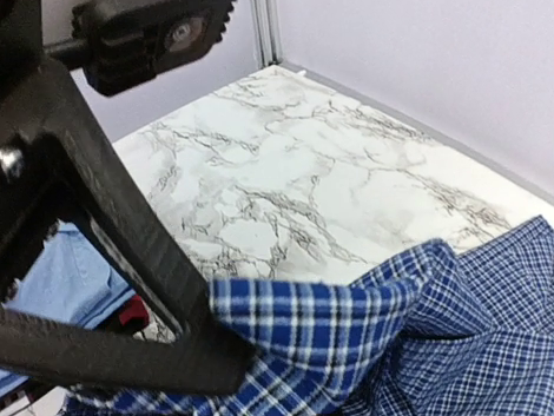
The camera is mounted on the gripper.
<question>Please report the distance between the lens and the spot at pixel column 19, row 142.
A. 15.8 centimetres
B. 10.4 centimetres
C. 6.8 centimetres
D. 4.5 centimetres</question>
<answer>C. 6.8 centimetres</answer>
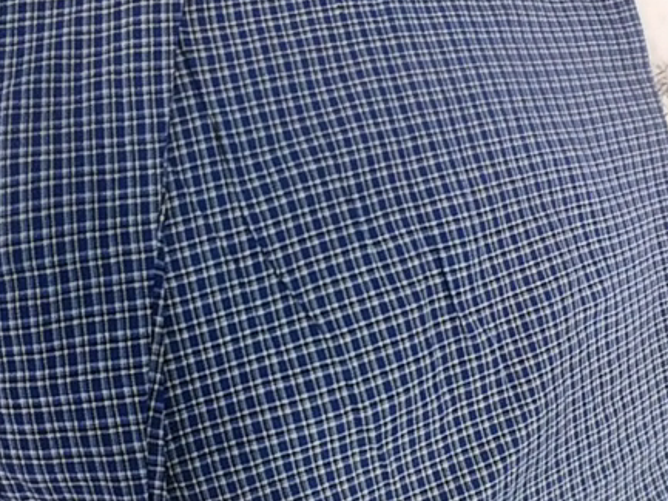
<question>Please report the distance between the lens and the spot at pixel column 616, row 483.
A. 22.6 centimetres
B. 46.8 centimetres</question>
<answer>A. 22.6 centimetres</answer>
